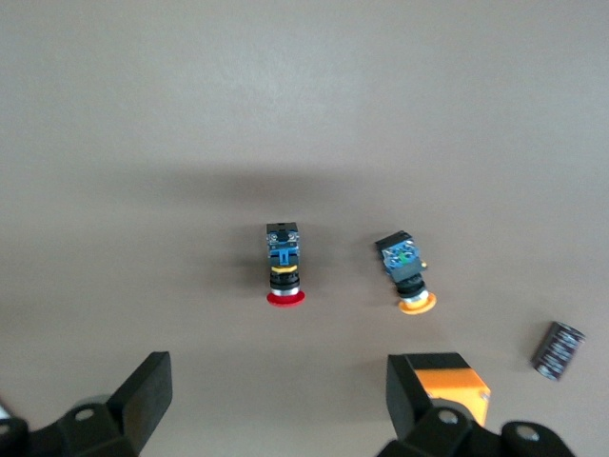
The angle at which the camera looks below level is 74 degrees.
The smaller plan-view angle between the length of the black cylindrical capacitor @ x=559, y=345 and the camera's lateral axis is 64 degrees.
